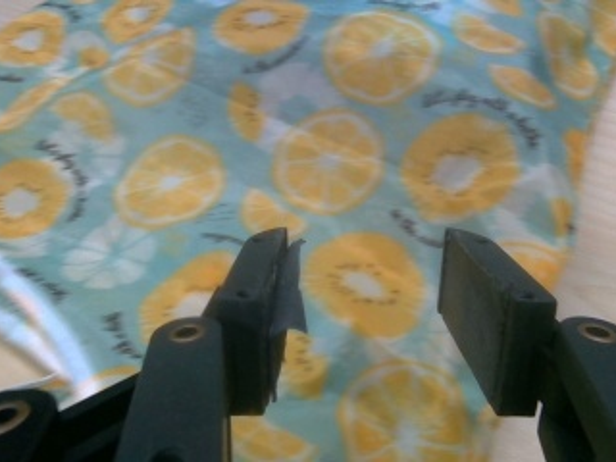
Input: From where this photo was taken, how far away is pixel (x=79, y=156)? Reply in plain English.
Output: Somewhere near 0.208 metres.
Input: distance camera pixel (x=599, y=436)
Reply in plain English.
Output: Around 0.051 metres.
Input: Please identify which of pixel (x=574, y=353) and pixel (x=437, y=343) is nearest the camera. Reply in plain English.
Output: That's pixel (x=574, y=353).
